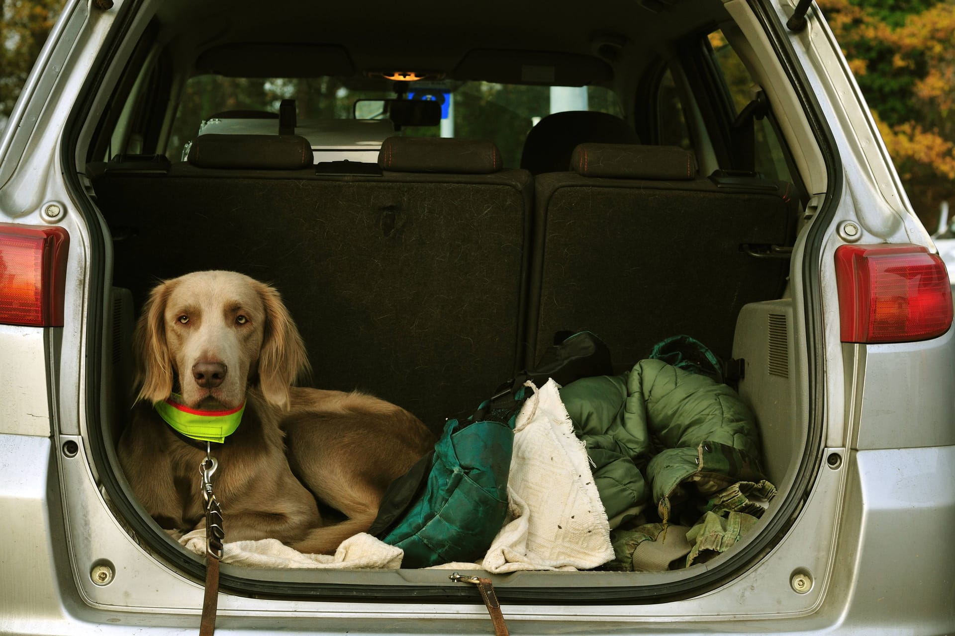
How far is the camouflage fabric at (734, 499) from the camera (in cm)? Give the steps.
Endpoints: (703, 513), (776, 488)
True size ≈ 20.1 cm
Apparent size = √((776 − 703)² + (513 − 488)²) = 77 px
Focal length ≈ 940 px
Depth = focal length × true size / apparent size = 940 × 20.1 / 77 = 245.4 cm
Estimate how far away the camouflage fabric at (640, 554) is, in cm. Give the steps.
Endpoints: (612, 546), (691, 546)
True size ≈ 20.3 cm
Apparent size = 691 − 612 = 79 px
Depth = focal length × true size / apparent size = 940 × 20.3 / 79 = 241.5 cm
